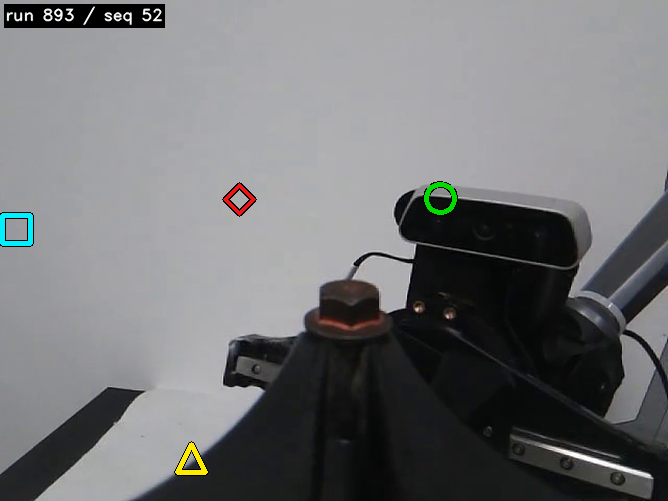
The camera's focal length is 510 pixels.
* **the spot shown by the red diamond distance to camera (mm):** 681
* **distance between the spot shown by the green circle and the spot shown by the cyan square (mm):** 762
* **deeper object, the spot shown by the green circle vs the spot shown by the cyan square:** spot shown by the cyan square
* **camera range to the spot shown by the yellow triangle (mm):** 673
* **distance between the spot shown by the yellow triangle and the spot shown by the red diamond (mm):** 342
